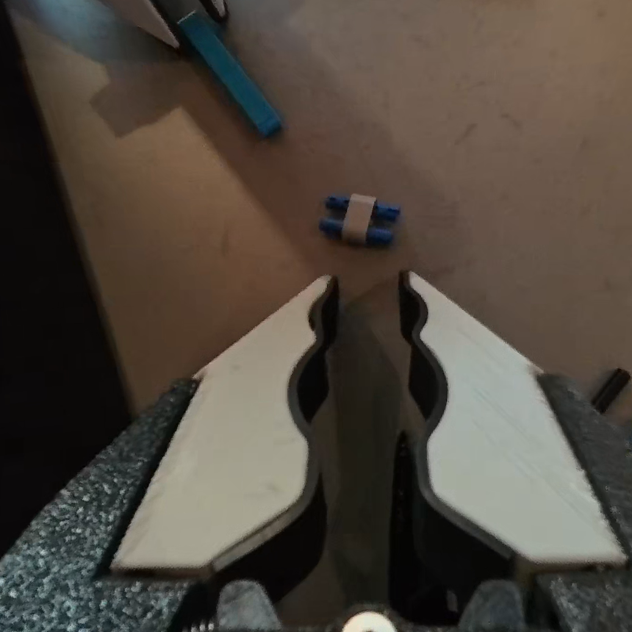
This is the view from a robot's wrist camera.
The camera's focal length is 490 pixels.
Q: Between the spot at (35, 182) and the spot at (49, 622), what's closest to the camera?
A: Closer: the spot at (49, 622)
Q: Estimate how far from the lens the spot at (434, 102) is.
A: Roughly 164 mm from the viewpoint.
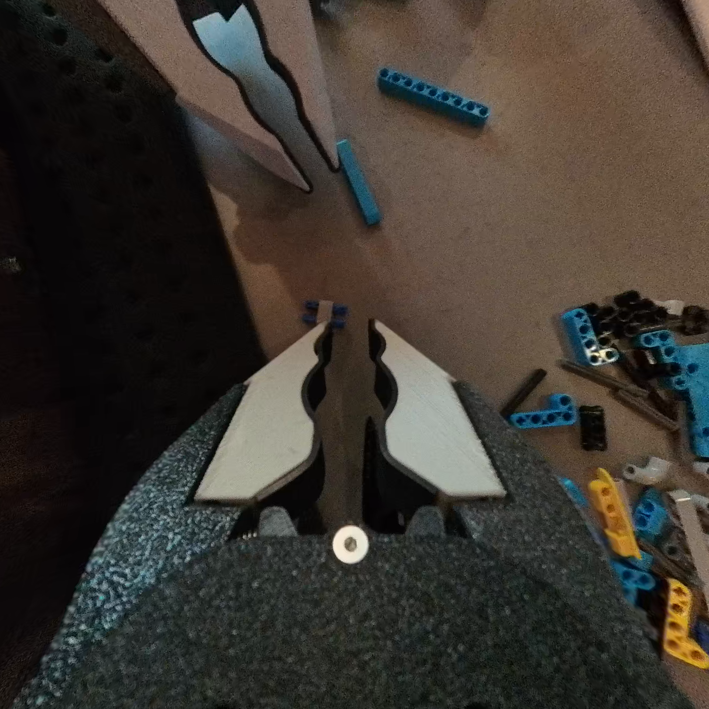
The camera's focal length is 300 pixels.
Q: Between the plain blue beam @ (357, 182) and the spot at (574, 505), what's closest to the camera?
A: Closer: the spot at (574, 505)
Q: Estimate how far from the lens the spot at (685, 243) is.
A: Roughly 167 mm from the viewpoint.
